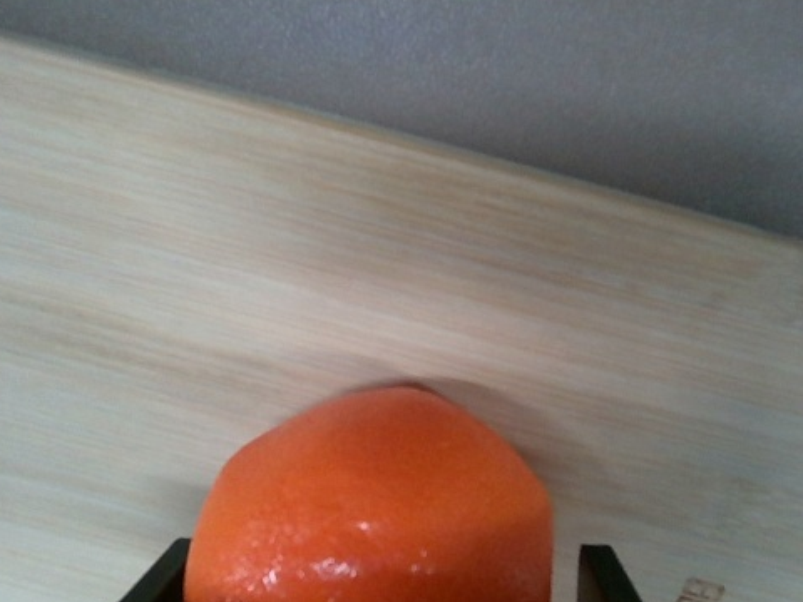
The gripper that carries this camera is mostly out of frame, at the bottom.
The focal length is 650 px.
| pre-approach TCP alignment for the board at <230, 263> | 3.6 centimeters left; 8.0 centimeters up |
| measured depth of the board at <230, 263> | 14.5 centimeters |
